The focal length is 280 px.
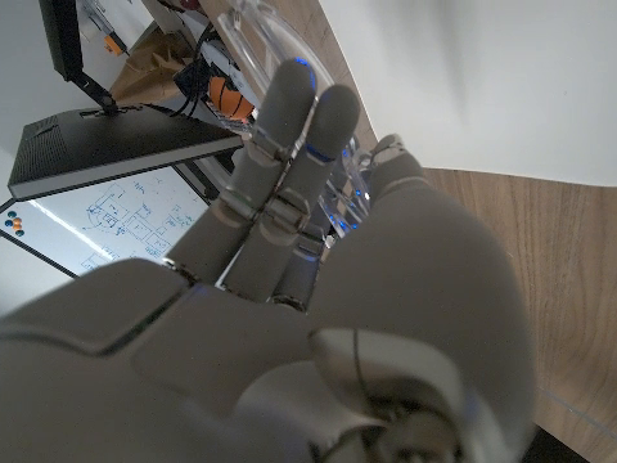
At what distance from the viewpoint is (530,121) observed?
16.0 centimetres

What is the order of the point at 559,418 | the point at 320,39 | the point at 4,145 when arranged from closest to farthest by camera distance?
the point at 320,39
the point at 559,418
the point at 4,145

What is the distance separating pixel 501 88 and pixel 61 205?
1969 mm

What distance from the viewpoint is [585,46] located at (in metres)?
0.123

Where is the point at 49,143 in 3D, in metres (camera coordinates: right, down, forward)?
(-0.490, -0.155, 0.600)

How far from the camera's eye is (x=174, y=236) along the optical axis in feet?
6.260

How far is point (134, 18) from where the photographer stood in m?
1.189

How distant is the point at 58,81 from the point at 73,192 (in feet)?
1.863

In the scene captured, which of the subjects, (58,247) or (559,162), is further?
(58,247)

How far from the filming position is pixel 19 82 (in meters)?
1.595

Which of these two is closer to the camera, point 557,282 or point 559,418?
point 557,282

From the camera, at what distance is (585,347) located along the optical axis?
28.3 centimetres

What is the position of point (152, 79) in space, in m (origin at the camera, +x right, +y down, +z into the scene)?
(-0.609, -0.556, 1.207)

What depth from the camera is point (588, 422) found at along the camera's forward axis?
394mm

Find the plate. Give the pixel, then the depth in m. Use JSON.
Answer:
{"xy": [546, 77], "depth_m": 0.141}

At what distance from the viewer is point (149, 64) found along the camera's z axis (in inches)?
46.63

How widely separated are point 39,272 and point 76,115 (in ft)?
5.131

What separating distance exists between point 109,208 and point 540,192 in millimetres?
1959
